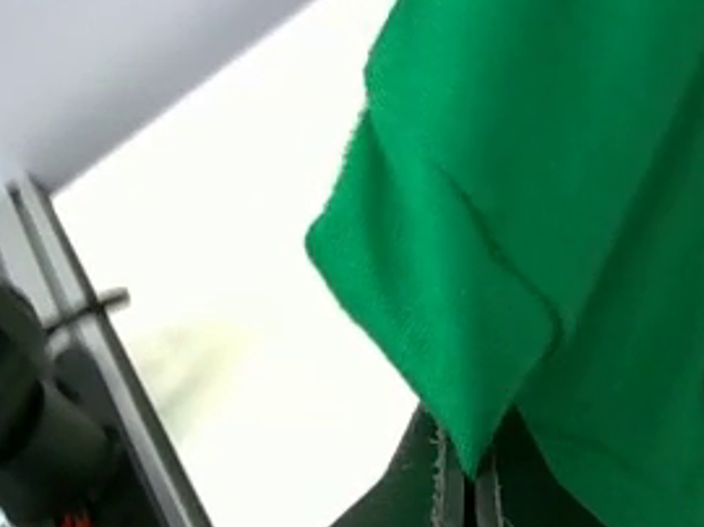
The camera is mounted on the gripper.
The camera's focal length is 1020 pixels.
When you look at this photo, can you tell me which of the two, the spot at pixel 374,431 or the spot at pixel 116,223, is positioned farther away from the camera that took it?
spot at pixel 116,223

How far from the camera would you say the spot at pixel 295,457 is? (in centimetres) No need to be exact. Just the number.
51

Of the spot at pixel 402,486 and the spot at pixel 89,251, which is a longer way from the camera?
spot at pixel 89,251

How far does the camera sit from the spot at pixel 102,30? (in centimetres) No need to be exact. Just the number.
76

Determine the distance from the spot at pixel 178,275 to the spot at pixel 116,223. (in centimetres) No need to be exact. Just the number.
9

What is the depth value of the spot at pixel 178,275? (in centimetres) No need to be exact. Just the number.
64

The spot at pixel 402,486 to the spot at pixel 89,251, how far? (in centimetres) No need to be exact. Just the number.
62

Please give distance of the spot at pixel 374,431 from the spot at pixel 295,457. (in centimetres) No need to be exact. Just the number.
4

